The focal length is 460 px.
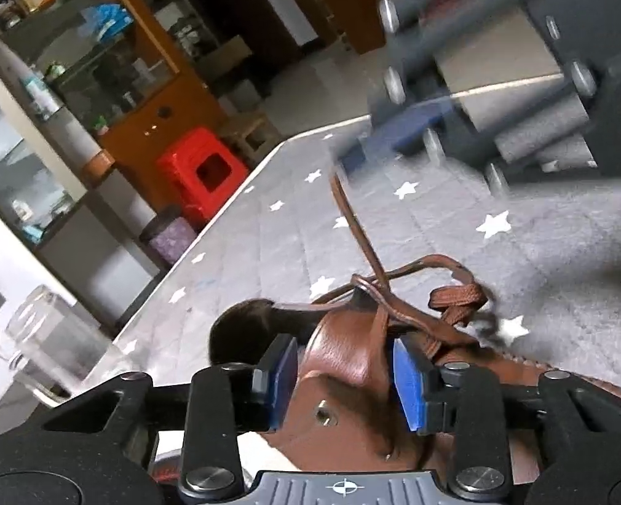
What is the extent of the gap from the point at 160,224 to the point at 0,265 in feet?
2.733

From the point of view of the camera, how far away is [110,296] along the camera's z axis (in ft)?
6.629

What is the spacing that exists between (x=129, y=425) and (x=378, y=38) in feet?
12.574

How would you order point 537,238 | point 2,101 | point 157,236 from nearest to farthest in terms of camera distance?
point 537,238 → point 2,101 → point 157,236

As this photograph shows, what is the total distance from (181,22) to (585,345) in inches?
164.20

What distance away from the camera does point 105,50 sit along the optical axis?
2194 millimetres

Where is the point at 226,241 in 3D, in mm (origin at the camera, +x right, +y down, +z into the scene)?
(-104, -13, 561)

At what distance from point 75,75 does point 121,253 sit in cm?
101.1

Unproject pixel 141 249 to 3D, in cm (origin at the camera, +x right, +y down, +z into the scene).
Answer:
(-79.3, -1.1, 204.6)

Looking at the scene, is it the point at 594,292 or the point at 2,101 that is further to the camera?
the point at 2,101

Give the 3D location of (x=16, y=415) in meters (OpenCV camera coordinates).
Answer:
(-1.247, 0.683, 1.540)

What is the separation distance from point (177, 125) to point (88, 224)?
0.751 m

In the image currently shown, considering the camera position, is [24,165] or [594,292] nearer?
[594,292]

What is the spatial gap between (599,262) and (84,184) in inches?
77.31

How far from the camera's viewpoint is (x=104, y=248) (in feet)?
6.555

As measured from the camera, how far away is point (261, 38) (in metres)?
4.043

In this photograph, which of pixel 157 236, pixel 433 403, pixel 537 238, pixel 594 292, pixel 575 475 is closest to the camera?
pixel 575 475

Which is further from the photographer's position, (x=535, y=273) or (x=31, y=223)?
(x=31, y=223)

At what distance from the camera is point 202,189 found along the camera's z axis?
2.133 m

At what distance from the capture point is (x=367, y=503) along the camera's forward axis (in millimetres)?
57

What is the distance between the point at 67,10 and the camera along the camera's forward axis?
2.026 m

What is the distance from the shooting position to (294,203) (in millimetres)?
528

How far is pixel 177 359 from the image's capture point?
0.430 metres
